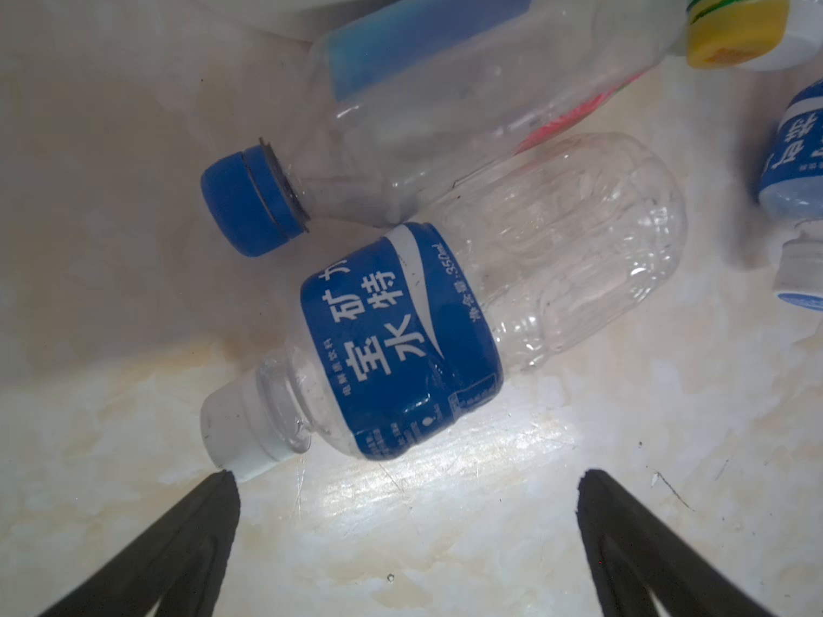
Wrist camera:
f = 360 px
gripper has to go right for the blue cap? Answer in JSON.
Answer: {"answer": false}
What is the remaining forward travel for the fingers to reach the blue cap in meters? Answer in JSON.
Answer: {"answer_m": 0.05}
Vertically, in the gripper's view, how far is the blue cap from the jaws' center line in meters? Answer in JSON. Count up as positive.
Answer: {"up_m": 0.06}
